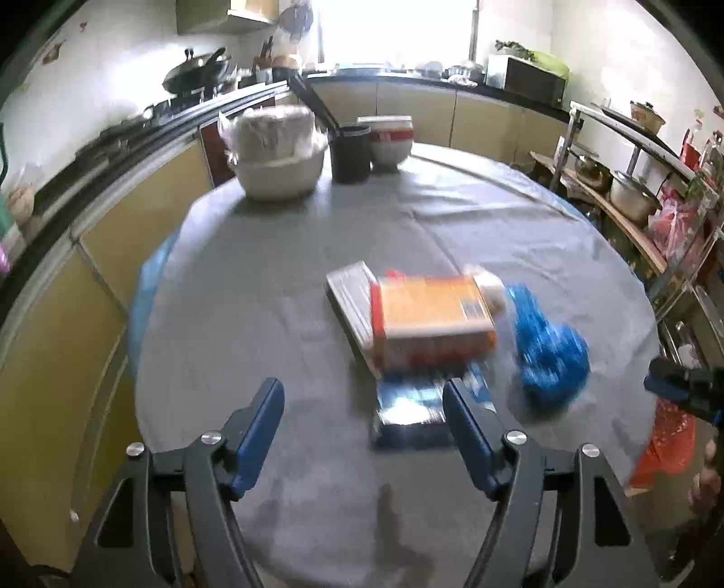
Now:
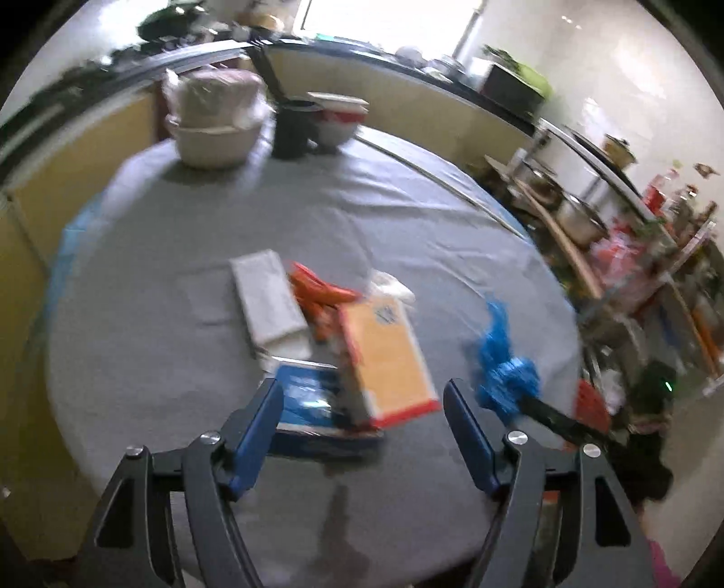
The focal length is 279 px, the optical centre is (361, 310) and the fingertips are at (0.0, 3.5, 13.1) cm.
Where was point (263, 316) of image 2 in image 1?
[367, 322]
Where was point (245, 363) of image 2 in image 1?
[354, 369]
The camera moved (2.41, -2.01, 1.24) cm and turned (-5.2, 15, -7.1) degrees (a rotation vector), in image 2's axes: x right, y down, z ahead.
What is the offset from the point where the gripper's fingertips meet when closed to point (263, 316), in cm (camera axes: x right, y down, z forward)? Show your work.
In image 1: (367, 322)
Lens distortion: too large to triangulate
Estimated depth ≈ 23.1 cm
Right of the camera ≈ -8.5 cm
Down from the camera ≈ 0.5 cm
Offset = (right, down, depth) - fingertips = (-8.5, 0.5, 23.1) - (0.0, 3.5, 13.1) = (-8.5, -3.0, 10.0) cm
If I closed now, would that point be between the fingertips? no
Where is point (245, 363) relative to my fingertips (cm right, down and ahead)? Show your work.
In image 1: (354, 369)
Lens distortion: too large to triangulate
Estimated depth ≈ 22.4 cm
Right of the camera ≈ -10.0 cm
Down from the camera ≈ 4.6 cm
Offset = (right, down, depth) - fingertips = (-10.0, 4.6, 22.4) - (0.0, 3.5, 13.1) = (-10.0, 1.1, 9.3) cm
If I closed now, would that point be between the fingertips? no
